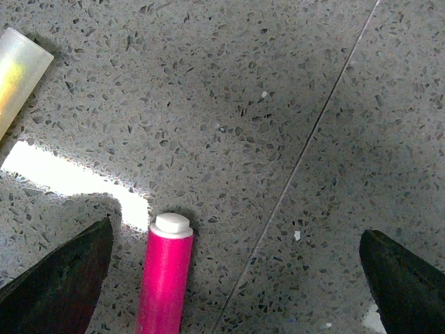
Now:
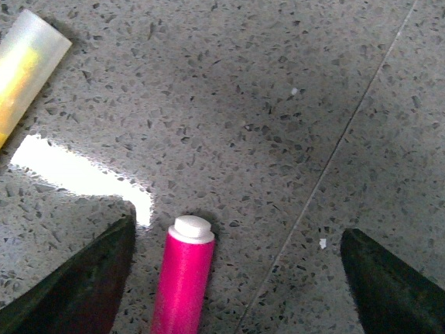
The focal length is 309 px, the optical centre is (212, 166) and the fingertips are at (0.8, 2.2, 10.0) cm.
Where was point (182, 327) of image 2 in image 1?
[165, 318]
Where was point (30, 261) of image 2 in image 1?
[22, 261]
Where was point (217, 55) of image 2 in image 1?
[191, 63]
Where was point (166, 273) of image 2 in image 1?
[149, 268]
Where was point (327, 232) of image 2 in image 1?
[301, 224]
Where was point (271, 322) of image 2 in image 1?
[251, 311]
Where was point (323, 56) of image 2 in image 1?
[290, 60]
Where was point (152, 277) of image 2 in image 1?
[138, 272]
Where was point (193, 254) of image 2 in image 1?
[173, 249]
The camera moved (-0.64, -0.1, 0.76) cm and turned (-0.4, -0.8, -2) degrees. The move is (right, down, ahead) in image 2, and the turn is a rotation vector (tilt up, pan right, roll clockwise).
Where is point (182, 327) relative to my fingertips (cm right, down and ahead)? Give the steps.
In image 1: (165, 318)
Lens distortion: small
Corrected for the turn = (165, 318) rotated by (0.4, 0.8, 2) degrees = (164, 313)
Disparity in x = 164 - 182 = -18 px
Pixels from centre = 164 - 212 = -48 px
Depth = (focal length * move right - pixels from centre * move ahead) / disparity = (309 * (-0.64) - (-48) * 0.76) / (-18) = (-197.76 - (-36.48)) / (-18) = -161.28 / (-18) = 9.0 cm
Right of the camera = (x - centre x) * depth / focal length = (182 - 212) * 9.0 / 309 = -0.9 cm
Down from the camera = (y - centre y) * depth / focal length = (327 - 166) * 9.0 / 309 = 4.7 cm
From the fingertips = (right, down, depth) - fingertips = (-0.9, 4.7, 9.0) - (0.8, 2.2, 10.0) = (-1.7, 2.5, -1.0) cm
Would the fingertips close on that exact spot? maybe
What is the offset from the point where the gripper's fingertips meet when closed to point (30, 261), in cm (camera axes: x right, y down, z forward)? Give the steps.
In image 1: (22, 261)
Lens distortion: small
Corrected for the turn = (22, 261) rotated by (0.4, 0.8, 2) degrees = (25, 251)
Disparity in y = 251 - 261 = -10 px
Pixels from centre = 251 - 166 = 85 px
Depth = (focal length * move down - pixels from centre * move ahead) / disparity = (309 * (-0.1) - 85 * 0.76) / (-10) = (-30.9 - 64.6) / (-10) = -95.5 / (-10) = 9.6 cm
Right of the camera = (x - centre x) * depth / focal length = (30 - 212) * 9.6 / 309 = -5.7 cm
Down from the camera = (y - centre y) * depth / focal length = (261 - 166) * 9.6 / 309 = 3.0 cm
From the fingertips = (right, down, depth) - fingertips = (-5.7, 3.0, 9.6) - (0.8, 2.2, 10.0) = (-6.5, 0.8, -0.4) cm
Would the fingertips close on that exact spot? no
